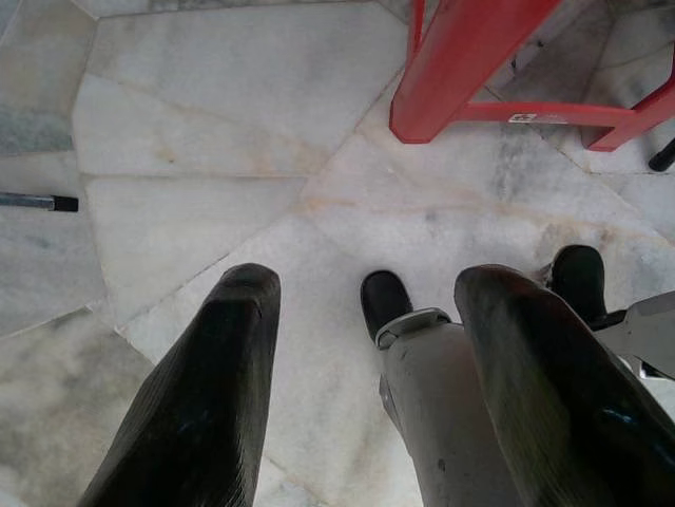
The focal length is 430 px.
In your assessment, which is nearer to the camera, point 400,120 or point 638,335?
point 638,335

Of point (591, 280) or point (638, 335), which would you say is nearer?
point (638, 335)

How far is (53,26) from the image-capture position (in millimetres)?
627

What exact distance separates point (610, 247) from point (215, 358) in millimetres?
702

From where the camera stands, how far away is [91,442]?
0.64m

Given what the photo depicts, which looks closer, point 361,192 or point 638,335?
point 638,335

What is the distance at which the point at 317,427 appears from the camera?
63.7cm

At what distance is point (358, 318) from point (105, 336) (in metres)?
0.37

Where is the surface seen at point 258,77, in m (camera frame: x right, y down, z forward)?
(-0.130, -0.261, 0.629)

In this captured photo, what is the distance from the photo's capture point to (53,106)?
0.63 metres

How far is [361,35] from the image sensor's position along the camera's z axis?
626 mm

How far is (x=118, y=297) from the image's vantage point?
63.1 centimetres

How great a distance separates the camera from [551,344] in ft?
0.22

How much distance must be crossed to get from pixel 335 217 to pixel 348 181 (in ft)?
0.18

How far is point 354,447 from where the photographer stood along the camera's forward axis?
0.64m

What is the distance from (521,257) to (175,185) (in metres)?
0.52

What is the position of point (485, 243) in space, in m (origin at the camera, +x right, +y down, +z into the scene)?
(0.202, -0.019, 0.638)

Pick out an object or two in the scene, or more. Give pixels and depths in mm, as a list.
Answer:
- marble floor [210,169]: 632 mm
